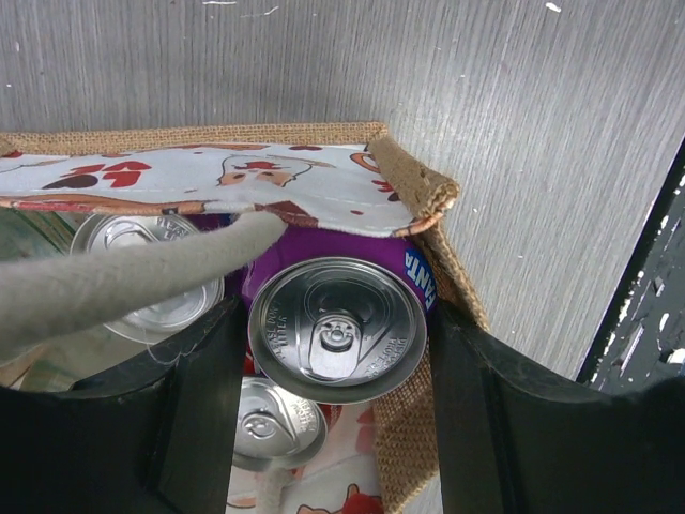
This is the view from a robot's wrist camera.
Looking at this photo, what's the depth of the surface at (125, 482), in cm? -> About 6.7 cm.
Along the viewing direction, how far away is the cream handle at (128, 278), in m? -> About 0.074 m.
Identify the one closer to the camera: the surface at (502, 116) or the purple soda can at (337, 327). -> The purple soda can at (337, 327).
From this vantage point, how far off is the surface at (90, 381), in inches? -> About 2.9 in.
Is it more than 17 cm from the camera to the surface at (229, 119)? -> Yes.
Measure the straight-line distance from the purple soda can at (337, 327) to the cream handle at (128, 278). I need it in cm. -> About 6.6 cm.
